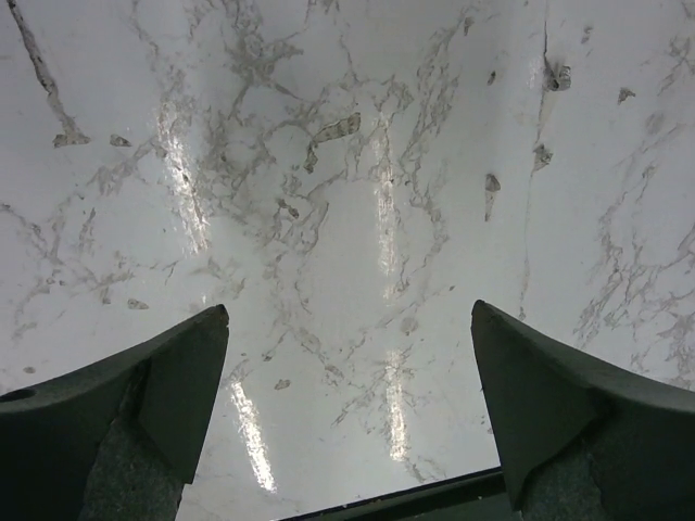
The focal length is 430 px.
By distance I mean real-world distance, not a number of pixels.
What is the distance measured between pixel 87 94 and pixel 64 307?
0.115m

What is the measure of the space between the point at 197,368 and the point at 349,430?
0.222 m

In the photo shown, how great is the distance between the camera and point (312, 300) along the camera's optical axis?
261mm

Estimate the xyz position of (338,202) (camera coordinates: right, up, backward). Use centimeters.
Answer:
(-0.9, 3.3, -23.8)

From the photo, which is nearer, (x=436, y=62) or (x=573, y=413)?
(x=573, y=413)

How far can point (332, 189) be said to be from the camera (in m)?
0.234

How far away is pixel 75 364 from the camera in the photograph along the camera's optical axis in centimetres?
24.7

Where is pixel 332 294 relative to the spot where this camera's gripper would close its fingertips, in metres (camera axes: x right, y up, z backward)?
(-0.011, -0.001, -0.113)

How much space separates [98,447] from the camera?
0.074m

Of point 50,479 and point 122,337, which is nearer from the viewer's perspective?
point 50,479

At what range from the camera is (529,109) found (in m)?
0.237

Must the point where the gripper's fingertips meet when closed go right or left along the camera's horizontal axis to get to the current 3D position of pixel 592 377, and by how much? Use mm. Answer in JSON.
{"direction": "right", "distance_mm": 50}

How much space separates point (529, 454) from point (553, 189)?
20.1 cm

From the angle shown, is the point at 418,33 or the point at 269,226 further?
the point at 269,226

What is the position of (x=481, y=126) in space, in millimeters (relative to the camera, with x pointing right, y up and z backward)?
(71, 75, -236)

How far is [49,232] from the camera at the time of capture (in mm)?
214

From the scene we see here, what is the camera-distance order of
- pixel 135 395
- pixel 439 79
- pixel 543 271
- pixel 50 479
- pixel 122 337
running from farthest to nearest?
pixel 543 271 → pixel 122 337 → pixel 439 79 → pixel 135 395 → pixel 50 479

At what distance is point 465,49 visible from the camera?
21.6 centimetres

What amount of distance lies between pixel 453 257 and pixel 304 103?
129mm

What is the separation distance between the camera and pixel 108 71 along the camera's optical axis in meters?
0.190

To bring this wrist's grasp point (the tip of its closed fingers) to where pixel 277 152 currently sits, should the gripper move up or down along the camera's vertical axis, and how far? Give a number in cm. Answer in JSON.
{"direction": "up", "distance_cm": 7.5}

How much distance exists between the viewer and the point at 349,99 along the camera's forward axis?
0.216m

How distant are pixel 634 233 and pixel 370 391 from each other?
213mm

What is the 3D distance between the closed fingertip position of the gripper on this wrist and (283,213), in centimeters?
10.3

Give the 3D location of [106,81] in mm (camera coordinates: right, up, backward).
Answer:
(-112, 82, -191)

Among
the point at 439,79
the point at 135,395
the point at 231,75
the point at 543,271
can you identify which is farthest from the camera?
the point at 543,271

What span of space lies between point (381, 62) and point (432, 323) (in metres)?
0.166
